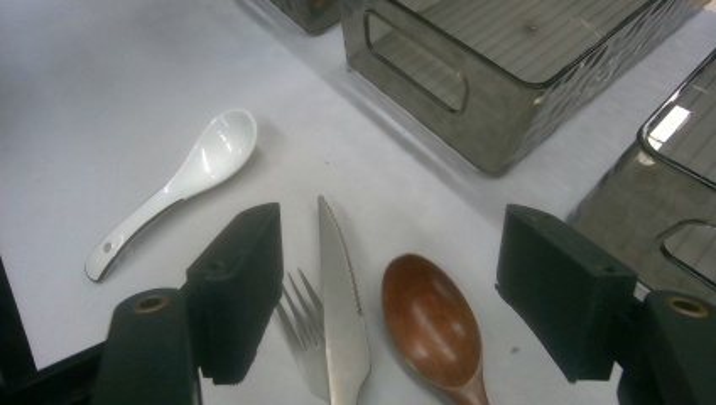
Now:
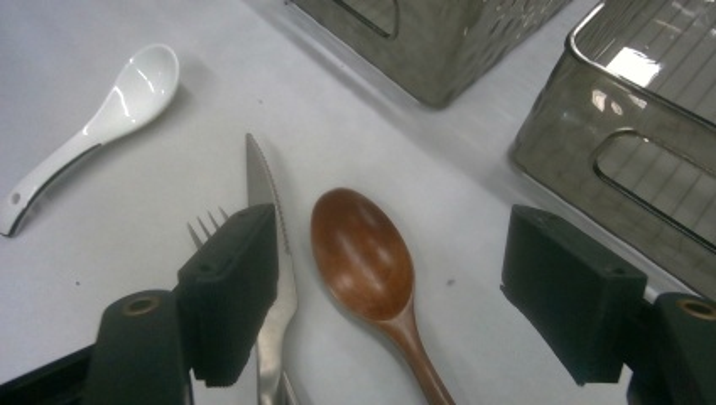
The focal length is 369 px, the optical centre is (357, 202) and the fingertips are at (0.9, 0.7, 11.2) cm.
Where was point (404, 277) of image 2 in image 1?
[471, 343]
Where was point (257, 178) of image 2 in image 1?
[329, 239]
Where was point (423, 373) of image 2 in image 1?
out of view
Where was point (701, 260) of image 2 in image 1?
out of view
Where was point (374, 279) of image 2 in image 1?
[441, 343]
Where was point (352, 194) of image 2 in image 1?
[420, 260]
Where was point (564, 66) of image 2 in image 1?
[634, 155]
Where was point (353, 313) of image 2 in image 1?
[422, 377]
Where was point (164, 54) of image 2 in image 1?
[243, 118]
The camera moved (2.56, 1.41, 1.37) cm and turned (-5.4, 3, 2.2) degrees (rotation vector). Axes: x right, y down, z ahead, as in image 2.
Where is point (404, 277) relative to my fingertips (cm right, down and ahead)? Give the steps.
Same point in image 1: (471, 343)
Lens distortion: small
Without the rotation = (471, 343) rotated by (5.4, -3, -2.2) degrees = (452, 299)
Parallax in x = 452 - 404 = 48 px
Pixels from centre = 452 - 357 = 95 px
Depth = (focal length × move right - pixels from centre × move ahead) / parallax = (369 × 2.56 - 95 × 1.37) / 48 = (944.64 - 130.15) / 48 = 814.49 / 48 = 17.0 cm
Right of the camera = (x - centre x) × depth / focal length = (404 - 357) × 17.0 / 369 = 2.2 cm
Down from the camera = (y - centre y) × depth / focal length = (277 - 202) × 17.0 / 369 = 3.5 cm
From the fingertips = (right, down, depth) - fingertips = (2.2, 3.5, 17.0) - (0.9, 0.7, 11.2) = (1.3, 2.8, 5.8) cm
Between the fingers? no
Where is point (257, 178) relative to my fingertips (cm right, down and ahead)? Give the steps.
Same point in image 1: (329, 239)
Lens distortion: small
Without the rotation = (329, 239) rotated by (5.4, -3, -2.2) degrees = (310, 206)
Parallax in x = 310 - 257 = 53 px
Pixels from centre = 310 - 357 = -47 px
Depth = (focal length × move right - pixels from centre × move ahead) / parallax = (369 × 2.56 - (-47) × 1.37) / 53 = (944.64 - (-64.39)) / 53 = 1009.03 / 53 = 19.0 cm
Right of the camera = (x - centre x) × depth / focal length = (257 - 357) × 19.0 / 369 = -5.1 cm
Down from the camera = (y - centre y) × depth / focal length = (178 - 202) × 19.0 / 369 = -1.2 cm
From the fingertips = (right, down, depth) - fingertips = (-5.1, -1.2, 19.0) - (0.9, 0.7, 11.2) = (-6.0, -1.9, 7.8) cm
Between the fingers? no
